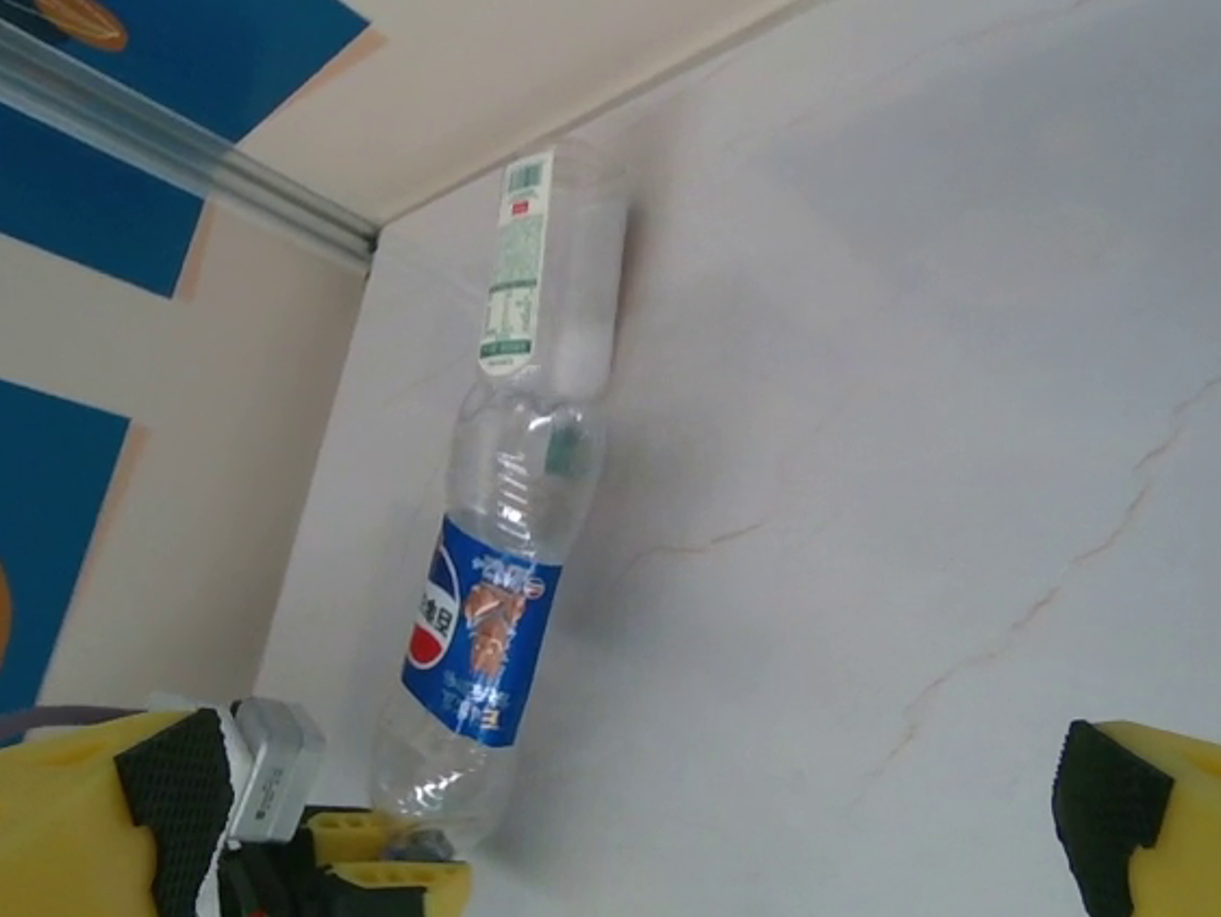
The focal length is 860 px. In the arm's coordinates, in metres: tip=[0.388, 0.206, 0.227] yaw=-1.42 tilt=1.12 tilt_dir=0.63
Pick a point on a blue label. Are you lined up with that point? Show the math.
Blue label: pixel (472, 650)
Spot straight below the gripper: (1177, 828)
Gap right in the picture ≈ -0.212 m
Gap up in the picture ≈ 0.068 m
Picture right, in the arm's axes = (cos(yaw), sin(yaw)) = (cos(-1.42), sin(-1.42)) = (0.150, -0.989)
Picture up, in the arm's axes = (-sin(yaw), cos(yaw)) = (0.989, 0.150)
Move = gap right × picture right + gap up × picture up = -0.212 × (0.150, -0.989) + 0.068 × (0.989, 0.150) = (0.035, 0.220) m
New position = tip + move = (0.388, 0.206) + (0.035, 0.220) = (0.423, 0.426) m
Length of the move = √(0.035² + 0.220²) = 0.223 m
Lined up (within 0.02 m)? 0.223 ≥ 0.02, so no
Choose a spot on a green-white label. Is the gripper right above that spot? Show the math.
Green-white label: pixel (531, 281)
Spot straight below the gripper: (1177, 828)
Gap right in the picture ≈ -0.210 m
Gap up in the picture ≈ 0.255 m
Picture right, in the arm's axes = (cos(yaw), sin(yaw)) = (cos(-1.42), sin(-1.42)) = (0.150, -0.989)
Picture up, in the arm's axes = (-sin(yaw), cos(yaw)) = (0.989, 0.150)
Move = gap right × picture right + gap up × picture up = -0.210 × (0.150, -0.989) + 0.255 × (0.989, 0.150) = (0.221, 0.246) m
New position = tip + move = (0.388, 0.206) + (0.221, 0.246) = (0.609, 0.452) m
Length of the move = √(0.221² + 0.246²) = 0.331 m
Lined up (within 0.02 m)? 0.331 ≥ 0.02, so no
